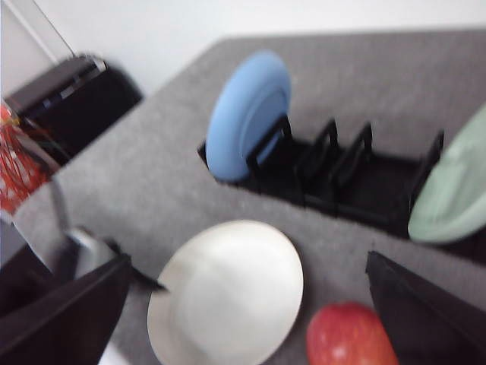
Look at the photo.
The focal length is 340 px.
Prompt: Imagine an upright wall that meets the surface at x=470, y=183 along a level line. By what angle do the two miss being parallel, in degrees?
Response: 42 degrees

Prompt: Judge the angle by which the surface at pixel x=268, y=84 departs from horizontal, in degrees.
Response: 83 degrees

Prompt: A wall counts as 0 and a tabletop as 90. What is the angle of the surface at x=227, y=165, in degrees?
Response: 17 degrees

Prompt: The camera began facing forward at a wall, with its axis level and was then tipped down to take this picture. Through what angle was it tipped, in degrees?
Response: 41 degrees

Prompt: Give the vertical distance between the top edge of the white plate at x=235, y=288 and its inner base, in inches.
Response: 0.8in

